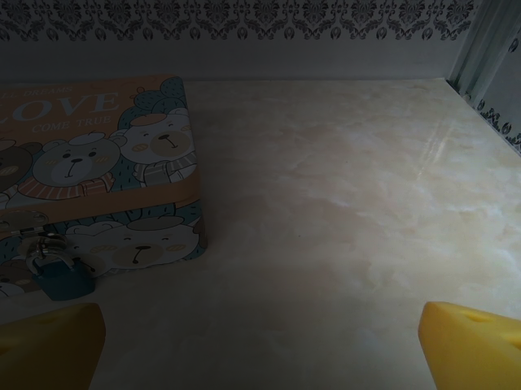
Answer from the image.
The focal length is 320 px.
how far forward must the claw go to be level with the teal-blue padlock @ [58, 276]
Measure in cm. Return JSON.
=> {"answer_cm": 7.2}
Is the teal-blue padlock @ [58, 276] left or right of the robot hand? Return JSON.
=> {"answer": "left"}
